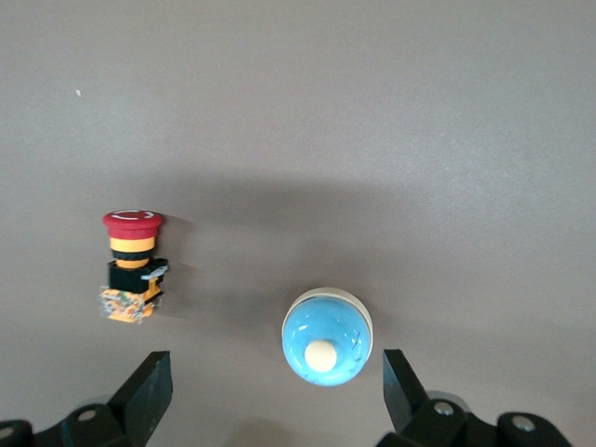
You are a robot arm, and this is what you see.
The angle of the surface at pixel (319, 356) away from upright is 74°.
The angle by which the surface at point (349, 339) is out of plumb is 61°.
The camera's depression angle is 77°.
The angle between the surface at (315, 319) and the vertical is 52°.
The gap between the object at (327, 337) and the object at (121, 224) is 10.9cm.
